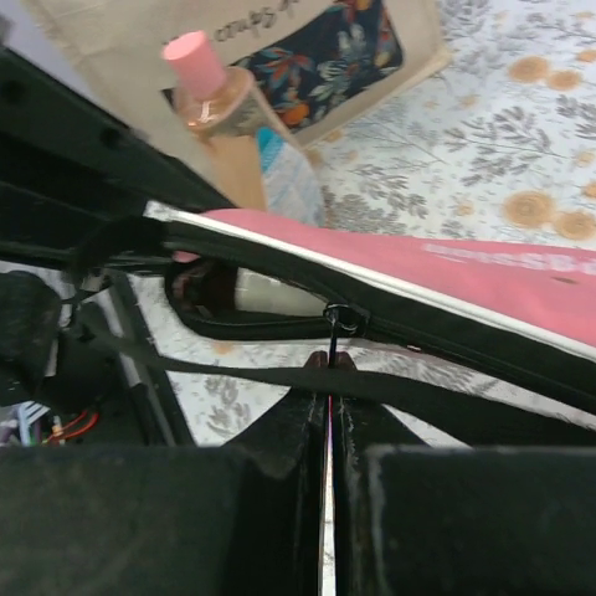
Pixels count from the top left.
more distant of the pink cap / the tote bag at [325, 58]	the tote bag
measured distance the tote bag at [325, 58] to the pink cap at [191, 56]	6.7 in
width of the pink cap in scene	1.1 in
